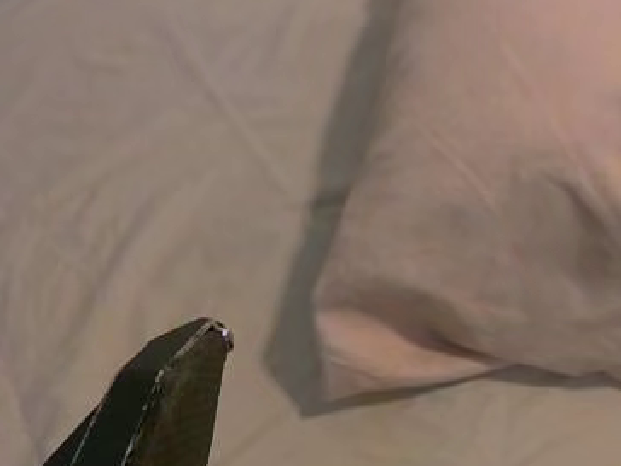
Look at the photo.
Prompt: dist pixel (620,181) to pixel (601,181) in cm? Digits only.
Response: 1

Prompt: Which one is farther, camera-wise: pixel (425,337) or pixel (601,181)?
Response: pixel (425,337)

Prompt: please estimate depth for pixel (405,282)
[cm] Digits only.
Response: 40

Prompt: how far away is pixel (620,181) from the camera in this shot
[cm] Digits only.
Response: 36

